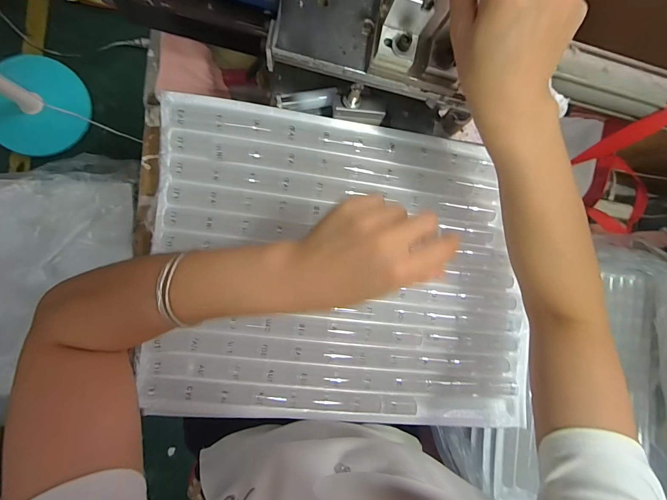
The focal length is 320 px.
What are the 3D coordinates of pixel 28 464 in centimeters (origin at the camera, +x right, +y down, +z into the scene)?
(-17.7, 12.5, 18.5)

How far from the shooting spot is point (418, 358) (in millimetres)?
387

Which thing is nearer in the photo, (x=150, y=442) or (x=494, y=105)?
(x=494, y=105)

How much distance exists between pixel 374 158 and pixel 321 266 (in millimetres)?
202

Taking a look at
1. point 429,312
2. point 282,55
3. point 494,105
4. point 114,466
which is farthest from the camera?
point 429,312

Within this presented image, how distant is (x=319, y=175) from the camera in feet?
1.192

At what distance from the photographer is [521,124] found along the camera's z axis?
23.2 cm

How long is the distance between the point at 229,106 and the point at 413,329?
32.0 cm

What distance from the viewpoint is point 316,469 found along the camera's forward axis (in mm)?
243

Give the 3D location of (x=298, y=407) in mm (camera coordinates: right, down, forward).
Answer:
(-41, 179, 367)

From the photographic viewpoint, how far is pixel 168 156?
13.53 inches

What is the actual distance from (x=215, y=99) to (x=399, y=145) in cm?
20.3

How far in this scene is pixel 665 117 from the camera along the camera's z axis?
388 mm

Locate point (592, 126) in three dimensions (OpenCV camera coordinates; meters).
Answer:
(0.528, -0.252, 0.670)

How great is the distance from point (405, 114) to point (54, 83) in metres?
1.056

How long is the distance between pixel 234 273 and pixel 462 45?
0.220 metres

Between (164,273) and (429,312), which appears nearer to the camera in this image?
(164,273)

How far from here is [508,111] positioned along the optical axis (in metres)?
0.227

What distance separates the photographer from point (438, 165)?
14.83 inches

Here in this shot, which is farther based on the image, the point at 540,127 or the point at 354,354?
the point at 354,354

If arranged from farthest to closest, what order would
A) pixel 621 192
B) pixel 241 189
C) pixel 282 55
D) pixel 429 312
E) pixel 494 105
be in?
pixel 621 192 → pixel 429 312 → pixel 241 189 → pixel 282 55 → pixel 494 105

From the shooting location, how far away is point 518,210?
0.869 feet

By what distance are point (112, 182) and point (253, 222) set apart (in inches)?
18.30
